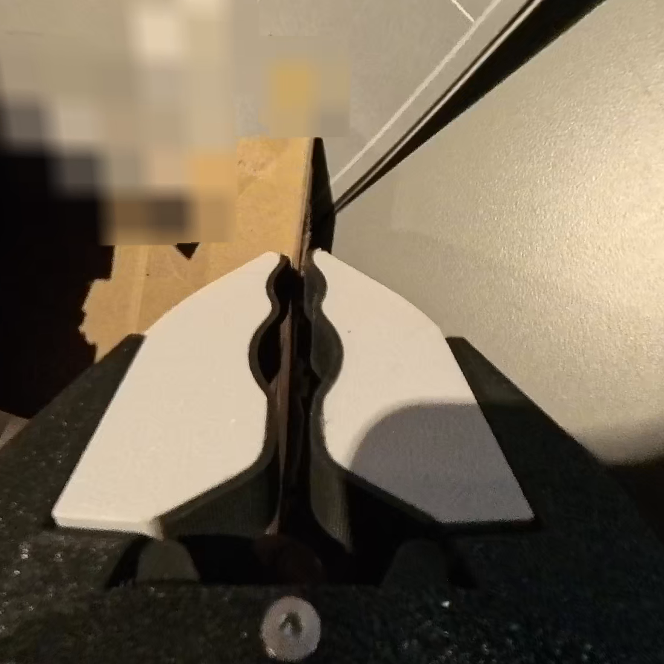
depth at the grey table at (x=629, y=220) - 0.119 m
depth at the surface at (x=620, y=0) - 0.120 m
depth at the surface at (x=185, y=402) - 0.079 m
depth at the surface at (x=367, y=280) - 0.112 m
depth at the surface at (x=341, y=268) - 0.116 m
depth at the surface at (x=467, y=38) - 0.121 m
